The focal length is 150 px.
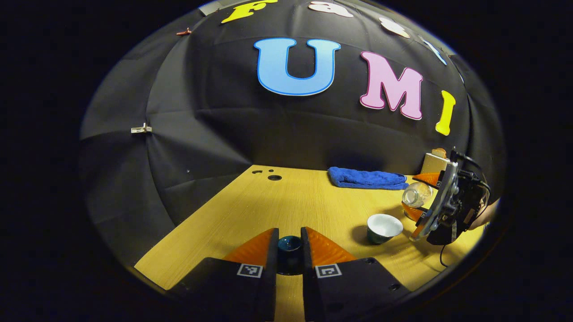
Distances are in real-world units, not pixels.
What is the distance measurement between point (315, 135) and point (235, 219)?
0.47m

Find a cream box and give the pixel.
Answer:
[432, 163]

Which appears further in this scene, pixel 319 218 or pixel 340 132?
pixel 340 132

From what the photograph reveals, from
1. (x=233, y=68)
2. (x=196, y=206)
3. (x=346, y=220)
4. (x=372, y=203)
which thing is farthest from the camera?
(x=196, y=206)

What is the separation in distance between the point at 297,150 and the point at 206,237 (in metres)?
0.52

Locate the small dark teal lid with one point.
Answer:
[289, 245]

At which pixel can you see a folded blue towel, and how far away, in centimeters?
(367, 178), 58.7 centimeters

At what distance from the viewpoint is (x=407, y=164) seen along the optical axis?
59.1cm

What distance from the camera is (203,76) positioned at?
44.0 centimetres

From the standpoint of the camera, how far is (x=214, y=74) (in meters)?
0.44

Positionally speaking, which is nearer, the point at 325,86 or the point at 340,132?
the point at 325,86

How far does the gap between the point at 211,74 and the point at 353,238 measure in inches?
31.61

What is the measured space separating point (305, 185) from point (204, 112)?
565 millimetres

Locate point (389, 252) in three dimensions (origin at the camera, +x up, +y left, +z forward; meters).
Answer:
(-0.196, -0.196, 0.178)

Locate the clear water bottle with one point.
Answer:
[414, 193]

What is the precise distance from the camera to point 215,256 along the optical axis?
0.17 metres

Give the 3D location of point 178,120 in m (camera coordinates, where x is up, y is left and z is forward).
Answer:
(0.223, 0.493, 0.475)

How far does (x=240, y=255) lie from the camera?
0.07 meters

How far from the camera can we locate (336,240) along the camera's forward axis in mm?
245

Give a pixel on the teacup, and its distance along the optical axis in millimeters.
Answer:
(384, 227), 229 millimeters

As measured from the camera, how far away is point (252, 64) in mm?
426

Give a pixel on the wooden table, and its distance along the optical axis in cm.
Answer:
(268, 205), 37.7 cm

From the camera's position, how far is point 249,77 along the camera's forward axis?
0.46 meters
